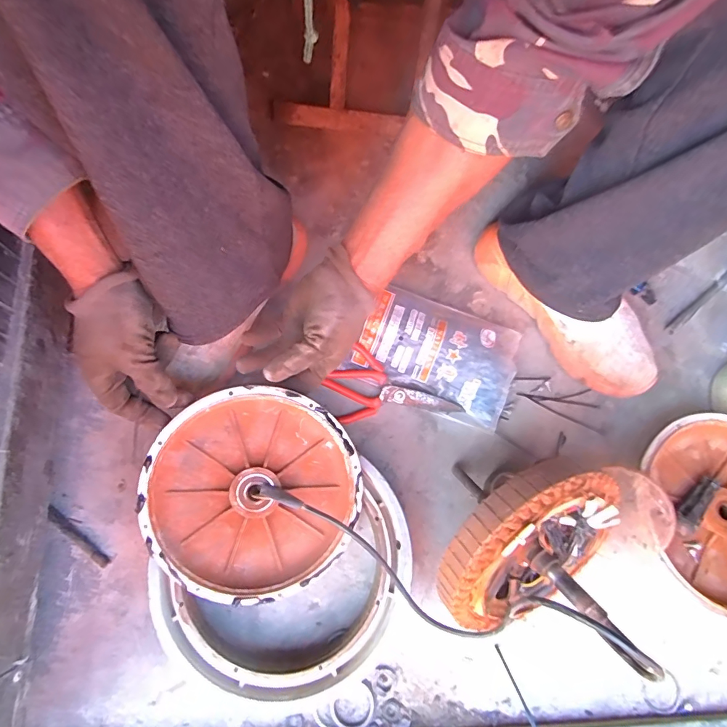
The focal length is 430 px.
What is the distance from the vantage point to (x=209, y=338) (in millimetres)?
428

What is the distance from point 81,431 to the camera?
49.0cm

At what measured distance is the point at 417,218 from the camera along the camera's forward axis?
1.251 ft

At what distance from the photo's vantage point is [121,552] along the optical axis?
0.450 metres

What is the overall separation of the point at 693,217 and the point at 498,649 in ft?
1.511

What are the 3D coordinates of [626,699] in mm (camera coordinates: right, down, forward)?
(279, 358, 460)

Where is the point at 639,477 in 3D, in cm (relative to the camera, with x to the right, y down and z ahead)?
(30.3, 12.6, 48.4)

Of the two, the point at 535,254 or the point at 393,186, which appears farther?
the point at 535,254

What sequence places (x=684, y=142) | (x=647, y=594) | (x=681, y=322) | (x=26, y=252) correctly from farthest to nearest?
1. (x=681, y=322)
2. (x=647, y=594)
3. (x=26, y=252)
4. (x=684, y=142)

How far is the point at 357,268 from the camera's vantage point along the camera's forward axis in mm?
404

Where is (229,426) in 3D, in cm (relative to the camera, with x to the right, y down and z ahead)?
(-14.0, 6.5, 43.6)

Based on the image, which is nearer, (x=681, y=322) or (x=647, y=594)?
(x=647, y=594)

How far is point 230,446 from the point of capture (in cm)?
43.8

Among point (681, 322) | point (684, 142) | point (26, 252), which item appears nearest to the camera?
point (684, 142)

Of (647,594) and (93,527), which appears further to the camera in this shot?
(647,594)

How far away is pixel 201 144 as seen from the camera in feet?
0.908

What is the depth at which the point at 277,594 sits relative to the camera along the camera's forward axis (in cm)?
42.9

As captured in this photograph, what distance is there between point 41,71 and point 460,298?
1.607 ft

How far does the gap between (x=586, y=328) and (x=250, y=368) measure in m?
0.401

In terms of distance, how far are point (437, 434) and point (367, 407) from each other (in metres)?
0.092

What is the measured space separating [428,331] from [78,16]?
42.2cm

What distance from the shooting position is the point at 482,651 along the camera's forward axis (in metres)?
0.461

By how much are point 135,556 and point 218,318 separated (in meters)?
0.277
